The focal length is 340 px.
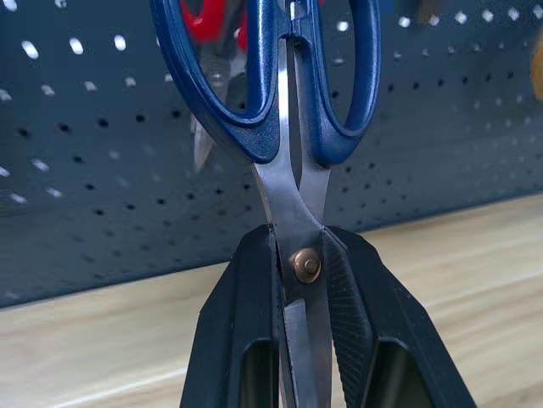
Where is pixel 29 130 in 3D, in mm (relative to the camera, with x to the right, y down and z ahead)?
(-158, -49, 217)

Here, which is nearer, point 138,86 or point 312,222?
point 312,222

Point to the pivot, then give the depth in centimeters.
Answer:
(305,263), 9.6 centimeters

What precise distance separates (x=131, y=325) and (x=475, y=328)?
29.5 centimetres

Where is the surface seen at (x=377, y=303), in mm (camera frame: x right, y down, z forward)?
(21, 19, 66)

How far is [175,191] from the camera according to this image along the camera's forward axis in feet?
0.92

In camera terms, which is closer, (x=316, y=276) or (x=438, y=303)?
(x=316, y=276)

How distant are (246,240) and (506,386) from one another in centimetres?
26.5

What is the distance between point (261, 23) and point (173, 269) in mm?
291

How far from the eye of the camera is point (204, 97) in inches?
3.10

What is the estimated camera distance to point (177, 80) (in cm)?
7.9

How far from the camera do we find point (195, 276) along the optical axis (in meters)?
0.33

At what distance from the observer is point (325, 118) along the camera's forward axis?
0.10 metres

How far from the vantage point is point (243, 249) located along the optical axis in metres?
0.09

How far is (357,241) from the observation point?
88mm

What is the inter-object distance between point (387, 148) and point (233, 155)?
247 millimetres

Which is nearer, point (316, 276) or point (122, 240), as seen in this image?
point (316, 276)

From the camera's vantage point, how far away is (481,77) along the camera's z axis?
281mm
